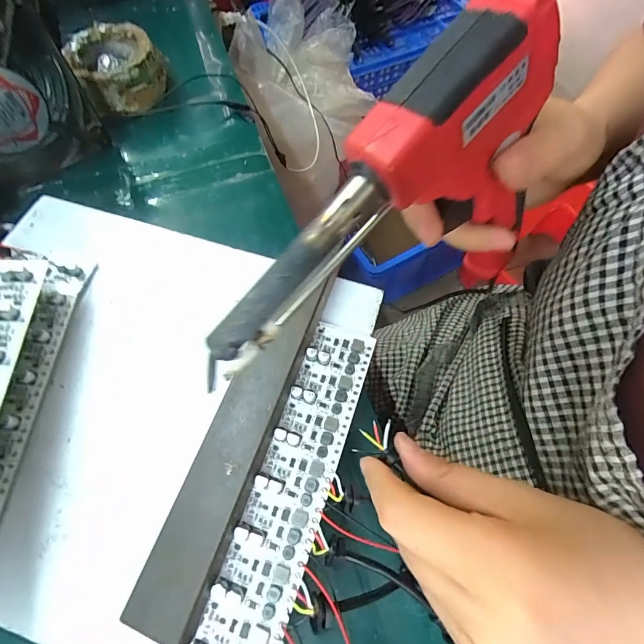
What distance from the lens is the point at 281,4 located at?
669 mm

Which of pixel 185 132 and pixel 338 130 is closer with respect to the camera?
pixel 185 132

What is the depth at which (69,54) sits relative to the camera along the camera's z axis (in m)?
0.344

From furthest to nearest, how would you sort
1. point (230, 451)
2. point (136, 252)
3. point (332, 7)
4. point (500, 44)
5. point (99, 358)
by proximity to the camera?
point (332, 7) → point (136, 252) → point (99, 358) → point (230, 451) → point (500, 44)

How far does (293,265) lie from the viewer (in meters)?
0.138

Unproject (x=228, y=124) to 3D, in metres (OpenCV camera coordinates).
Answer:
(-0.087, -0.184, 0.350)

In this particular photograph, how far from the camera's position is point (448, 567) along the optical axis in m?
0.125

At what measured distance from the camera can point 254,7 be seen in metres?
0.960

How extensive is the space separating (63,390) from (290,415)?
0.130 meters

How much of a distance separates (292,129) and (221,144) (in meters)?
0.332

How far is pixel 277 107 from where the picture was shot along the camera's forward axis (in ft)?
1.959

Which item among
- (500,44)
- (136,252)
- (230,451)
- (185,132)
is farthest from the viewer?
(185,132)

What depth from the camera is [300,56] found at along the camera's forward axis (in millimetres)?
680

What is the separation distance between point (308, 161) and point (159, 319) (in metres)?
0.518

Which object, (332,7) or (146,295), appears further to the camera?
(332,7)

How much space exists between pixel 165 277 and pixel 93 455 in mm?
113

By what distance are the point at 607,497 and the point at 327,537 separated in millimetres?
122

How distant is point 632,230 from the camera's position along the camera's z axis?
163mm

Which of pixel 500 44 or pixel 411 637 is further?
pixel 411 637

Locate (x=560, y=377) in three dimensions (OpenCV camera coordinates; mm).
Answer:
(121, 28, 190)

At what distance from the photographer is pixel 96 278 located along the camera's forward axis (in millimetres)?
244

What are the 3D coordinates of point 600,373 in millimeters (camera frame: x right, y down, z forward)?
(127, 23, 172)

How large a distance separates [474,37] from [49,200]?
28.6 cm
